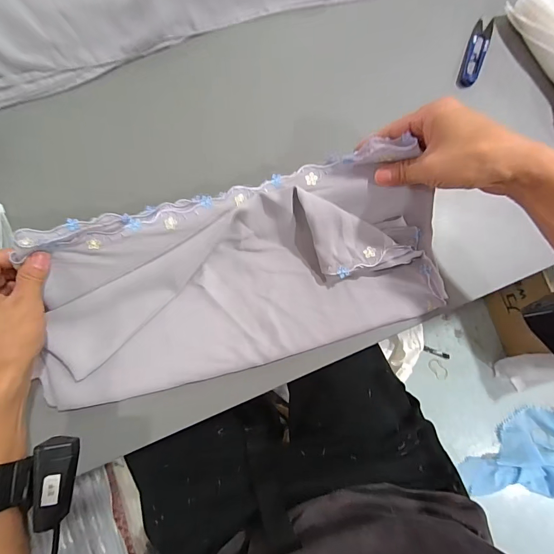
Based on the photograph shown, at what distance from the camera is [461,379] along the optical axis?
104.7 cm

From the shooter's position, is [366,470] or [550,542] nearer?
[366,470]

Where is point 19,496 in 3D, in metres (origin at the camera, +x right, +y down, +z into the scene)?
(-0.218, 0.185, 0.289)

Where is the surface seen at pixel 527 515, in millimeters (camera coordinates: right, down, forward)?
(690, 658, 972)

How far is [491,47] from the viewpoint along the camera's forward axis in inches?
18.15

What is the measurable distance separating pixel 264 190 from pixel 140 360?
0.764ft

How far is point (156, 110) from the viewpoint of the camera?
50.3 centimetres

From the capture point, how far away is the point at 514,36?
1.510 ft

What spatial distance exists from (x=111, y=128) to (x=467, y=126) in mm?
442

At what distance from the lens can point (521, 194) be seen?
11.27 inches

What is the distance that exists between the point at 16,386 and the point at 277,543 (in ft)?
0.997

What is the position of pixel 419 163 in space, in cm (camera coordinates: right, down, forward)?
(12.4, -9.8, 31.5)

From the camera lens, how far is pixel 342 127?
22.37 inches

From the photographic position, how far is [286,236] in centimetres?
40.7

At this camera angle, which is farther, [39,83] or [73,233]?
[39,83]

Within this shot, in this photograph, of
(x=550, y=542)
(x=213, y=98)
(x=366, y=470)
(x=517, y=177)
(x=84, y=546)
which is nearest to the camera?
(x=517, y=177)

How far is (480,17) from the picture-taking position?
47.4cm

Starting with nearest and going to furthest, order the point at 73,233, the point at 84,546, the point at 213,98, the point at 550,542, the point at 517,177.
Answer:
the point at 517,177, the point at 73,233, the point at 213,98, the point at 84,546, the point at 550,542

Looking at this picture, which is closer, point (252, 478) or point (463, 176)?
point (463, 176)

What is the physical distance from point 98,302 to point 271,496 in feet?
0.992

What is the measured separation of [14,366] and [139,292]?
0.430 ft

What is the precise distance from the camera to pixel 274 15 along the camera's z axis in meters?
0.489

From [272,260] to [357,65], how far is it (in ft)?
1.095
